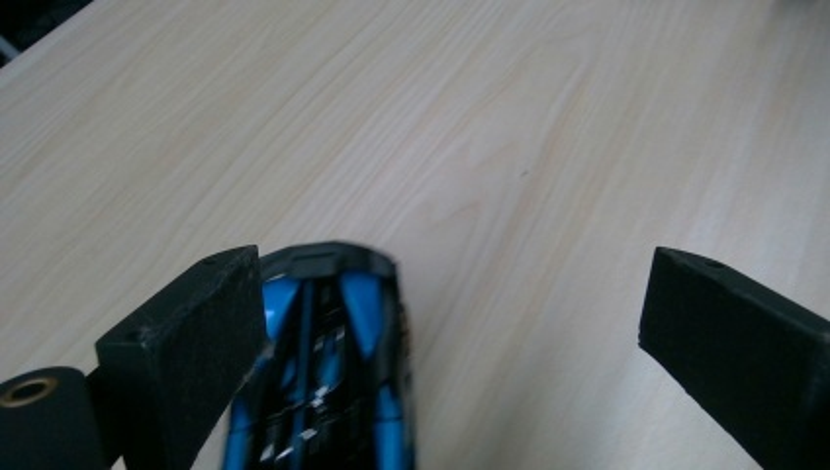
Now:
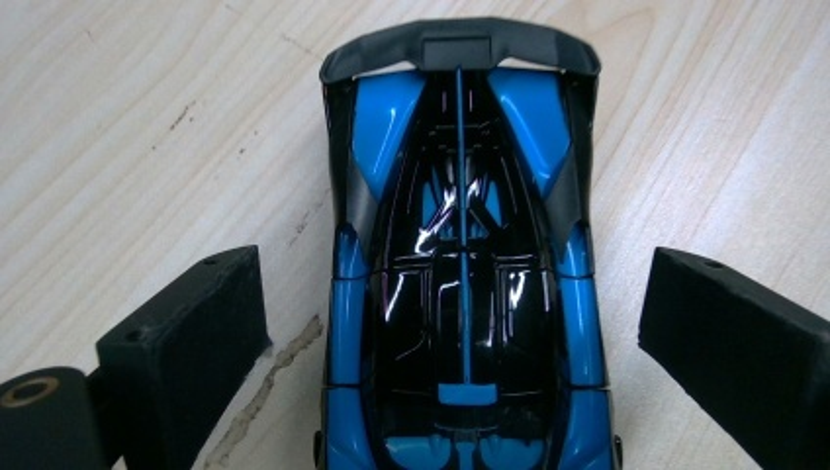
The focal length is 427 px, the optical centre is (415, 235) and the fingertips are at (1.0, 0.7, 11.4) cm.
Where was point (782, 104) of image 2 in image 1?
[565, 275]
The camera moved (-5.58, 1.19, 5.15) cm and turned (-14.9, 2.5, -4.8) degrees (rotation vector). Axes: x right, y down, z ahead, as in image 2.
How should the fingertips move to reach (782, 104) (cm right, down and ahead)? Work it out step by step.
Same point in image 1: (565, 275)
Lens distortion: small
With the camera's turn undone = (565, 275) rotated by (14.9, -2.5, 4.8) degrees = (546, 175)
Disparity in x = 546 - 782 = -236 px
Pixels from centre = 546 - 415 = 131 px
Depth = (focal length * move right - pixels from centre * move ahead) / disparity = (427 * (-5.58) - 131 * 5.15) / (-236) = (-2382.66 - 674.65) / (-236) = -3057.31 / (-236) = 13.0 cm
Right of the camera = (x - centre x) * depth / focal length = (782 - 415) * 13.0 / 427 = 11.2 cm
Down from the camera = (y - centre y) * depth / focal length = (104 - 235) * 13.0 / 427 = -4.0 cm
Offset = (right, down, depth) - fingertips = (11.2, -4.0, 13.0) - (1.0, 0.7, 11.4) = (10.2, -4.7, 1.6) cm
If I closed now, would that point be between the fingertips? no
